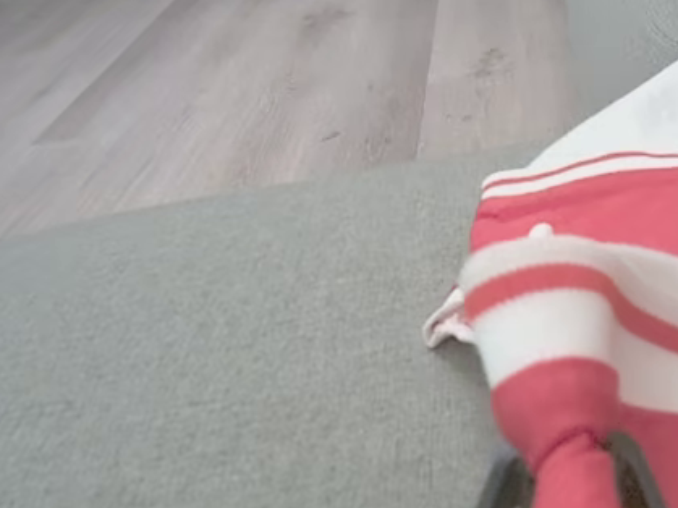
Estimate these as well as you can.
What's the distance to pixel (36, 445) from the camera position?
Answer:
The depth is 244 millimeters.
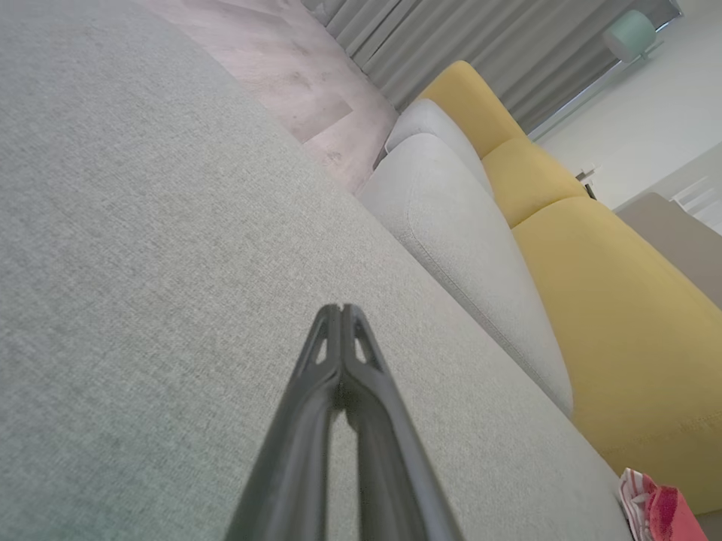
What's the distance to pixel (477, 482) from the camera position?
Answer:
The depth is 235 millimeters.
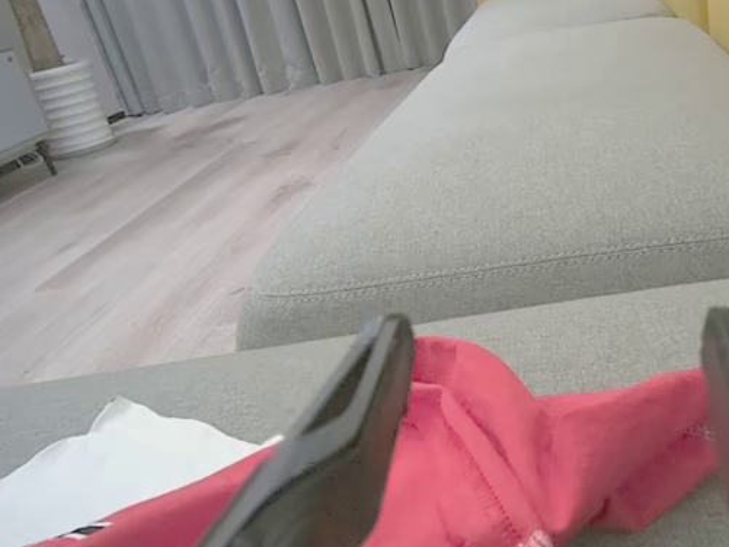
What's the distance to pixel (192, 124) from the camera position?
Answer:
The depth is 3527 millimeters.
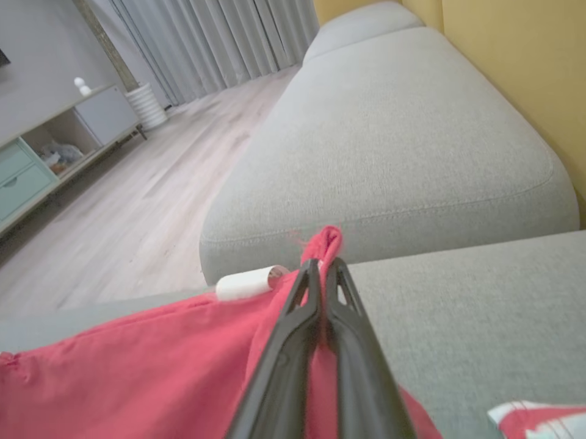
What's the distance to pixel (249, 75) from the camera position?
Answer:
The depth is 3407 millimeters.
